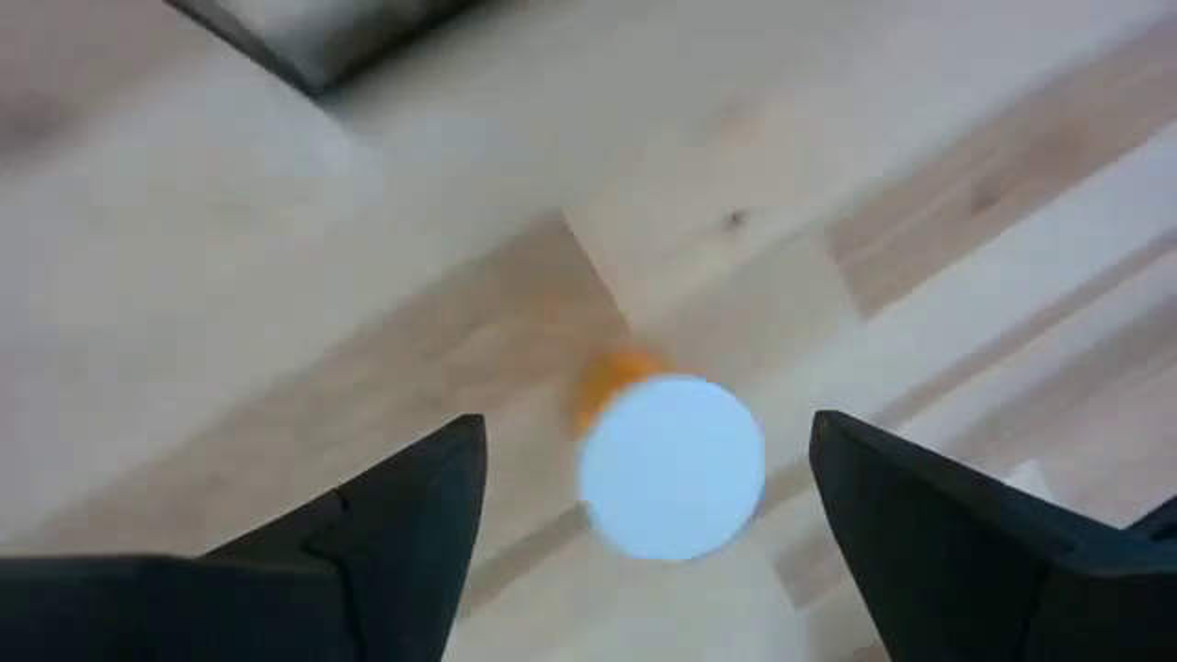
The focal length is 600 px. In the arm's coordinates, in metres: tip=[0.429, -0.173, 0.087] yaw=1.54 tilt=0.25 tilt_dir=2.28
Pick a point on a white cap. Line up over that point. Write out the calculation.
White cap: pixel (672, 451)
Going straight down, the gripper lands at: (621, 405)
Error right in the picture ≈ 0.011 m
Error up in the picture ≈ -0.011 m
Picture right, in the arm's axes = (cos(yaw), sin(yaw)) = (cos(1.54), sin(1.54)) = (0.031, 1.000)
Picture up, in the arm's axes = (-sin(yaw), cos(yaw)) = (-1.000, 0.031)
Move = error right · picture right + error up · picture up = 0.011 · (0.031, 1.000) + (-0.011) · (-1.000, 0.031) = (0.011, 0.011) m
New position = tip + move = (0.429, -0.173) + (0.011, 0.011) = (0.440, -0.162) m
Length of the move = √(0.011² + 0.011²) = 0.016 m
Already lined up (within 0.02 m)? 0.016 < 0.02, so yes
